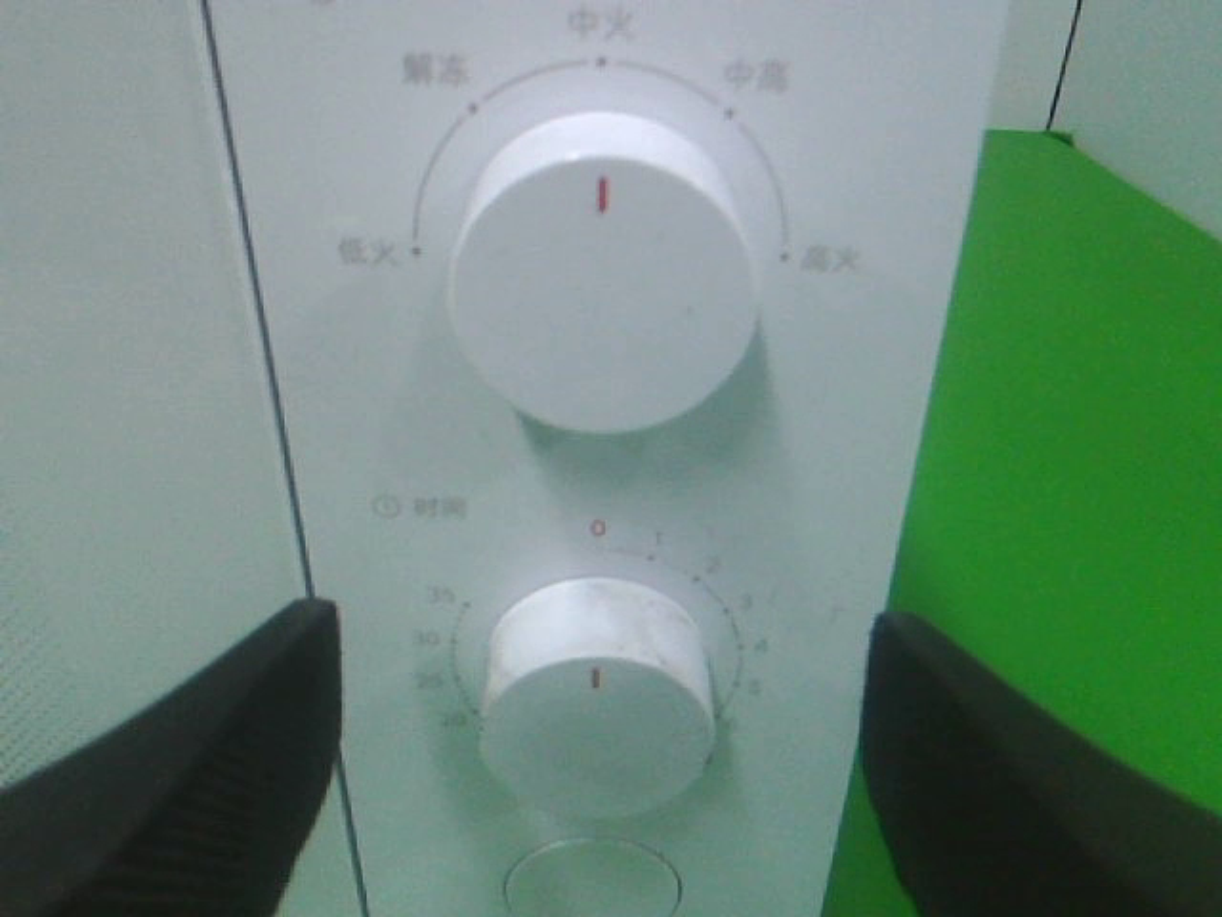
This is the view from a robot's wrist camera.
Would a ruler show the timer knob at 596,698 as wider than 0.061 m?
no
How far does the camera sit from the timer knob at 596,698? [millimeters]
Depth: 142 mm.
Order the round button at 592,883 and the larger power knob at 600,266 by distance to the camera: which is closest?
The larger power knob is in front.
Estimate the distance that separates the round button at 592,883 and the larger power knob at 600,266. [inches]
Roughly 5 in in a straight line.
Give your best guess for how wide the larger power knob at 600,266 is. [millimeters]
I'd say 34 mm.
